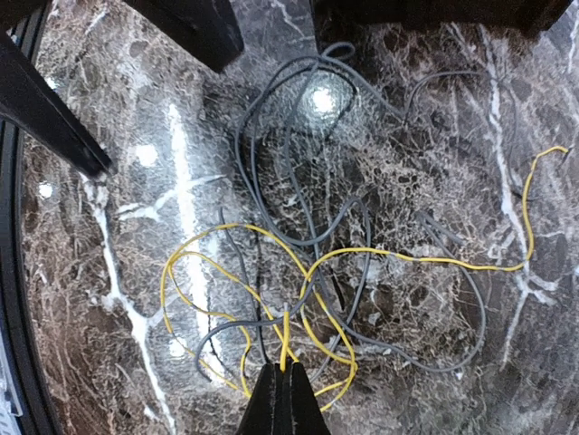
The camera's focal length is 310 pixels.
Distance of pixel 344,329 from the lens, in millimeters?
approximately 143 mm
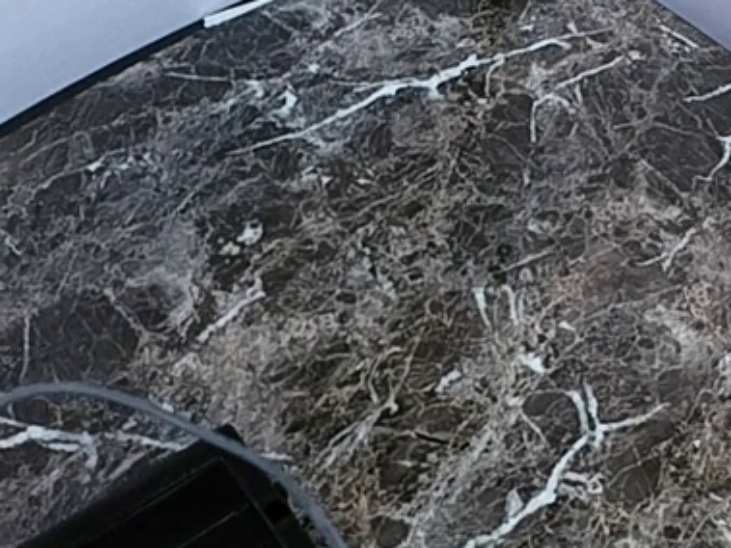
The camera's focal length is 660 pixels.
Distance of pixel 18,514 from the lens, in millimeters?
approximately 261 mm
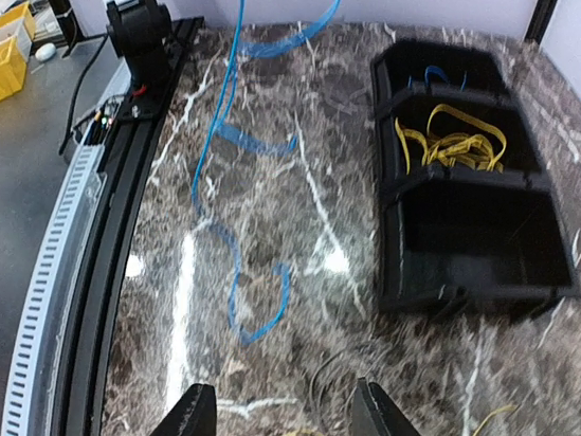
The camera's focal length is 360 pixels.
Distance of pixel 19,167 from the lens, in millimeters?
approximately 440 mm
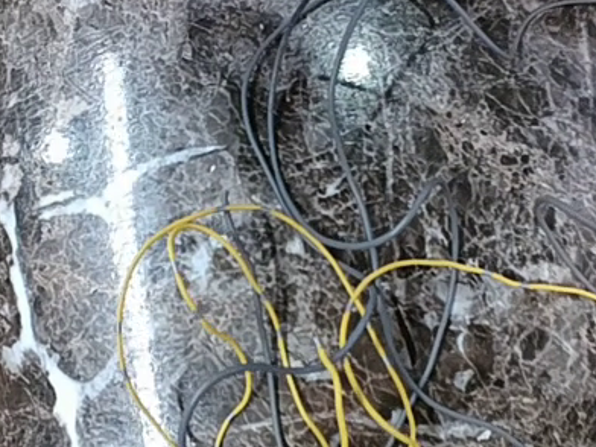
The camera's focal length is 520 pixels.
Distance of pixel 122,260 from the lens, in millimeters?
approximately 166 mm
